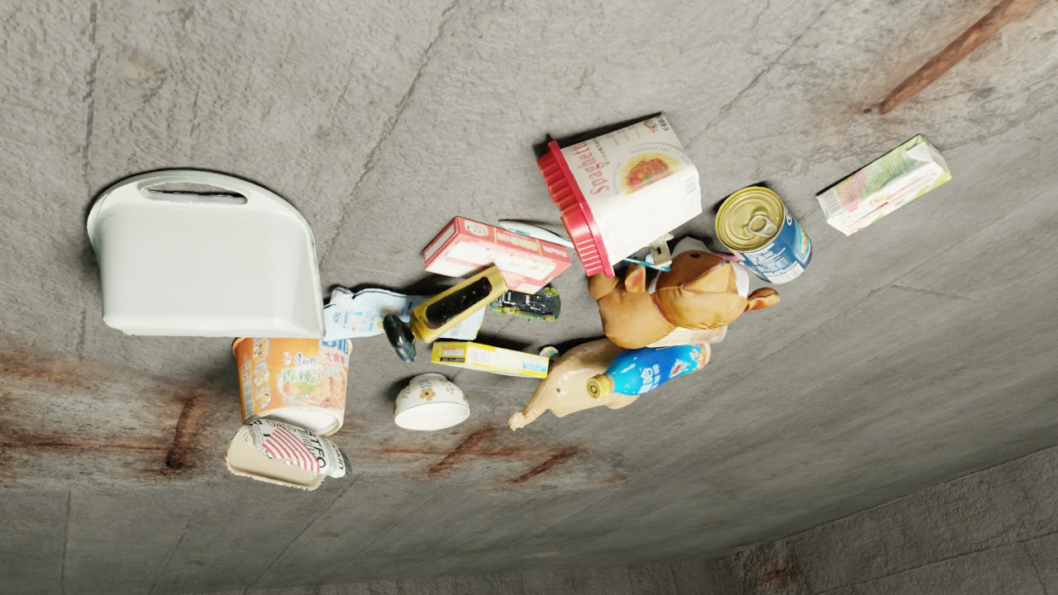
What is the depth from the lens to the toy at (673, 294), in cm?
89.0
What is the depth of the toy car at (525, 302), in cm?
92.9
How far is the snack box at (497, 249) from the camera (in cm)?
84.8
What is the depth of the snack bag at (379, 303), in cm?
92.4
